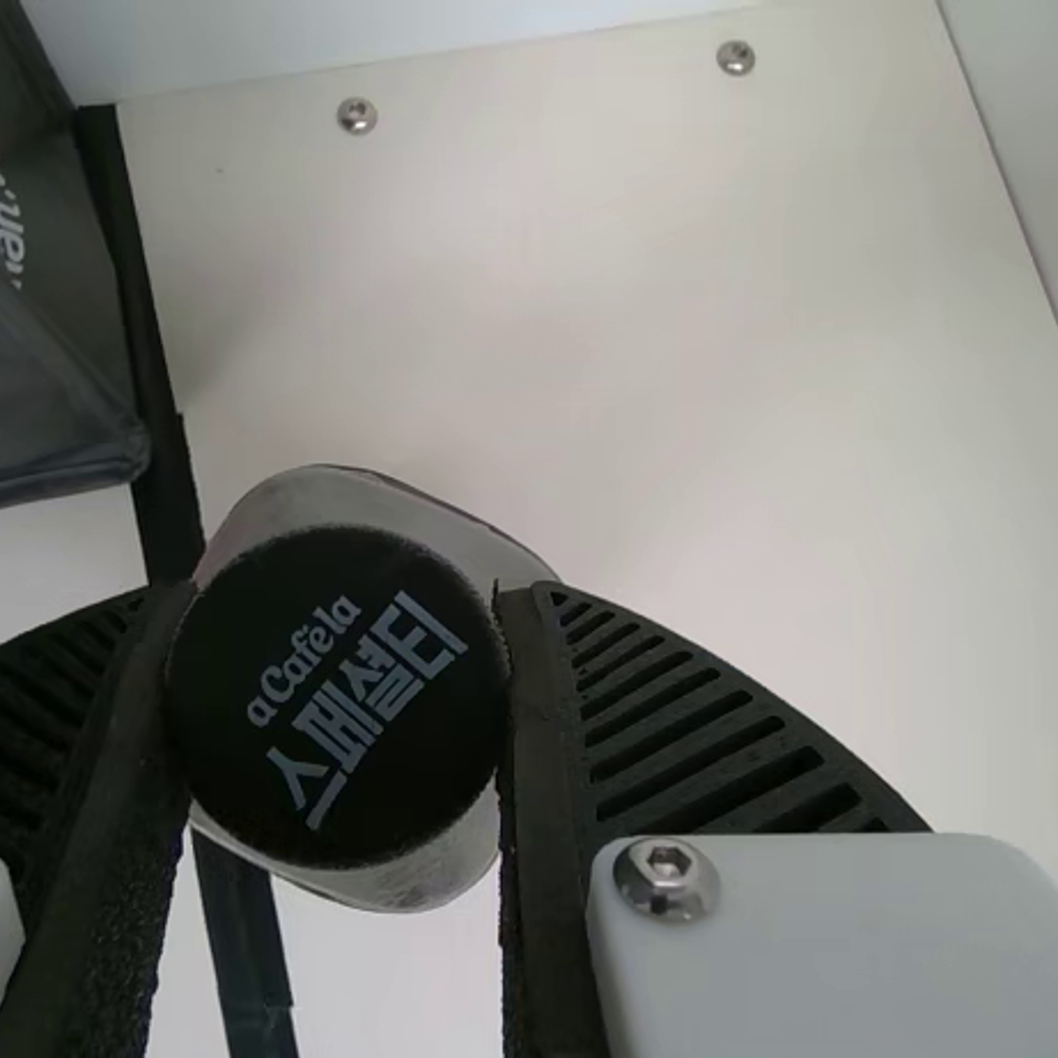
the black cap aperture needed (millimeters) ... 36
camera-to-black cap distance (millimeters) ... 95
